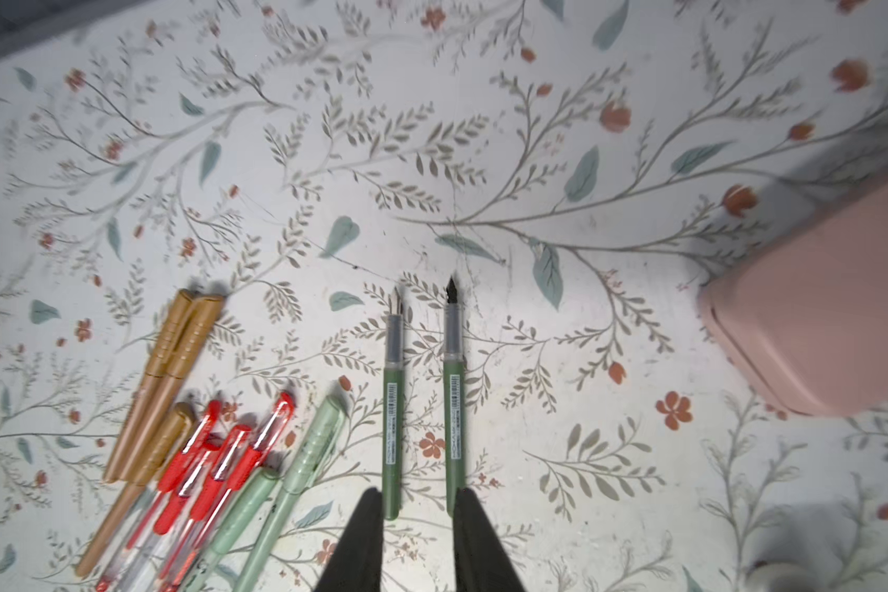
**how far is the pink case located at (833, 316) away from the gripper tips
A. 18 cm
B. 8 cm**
A.

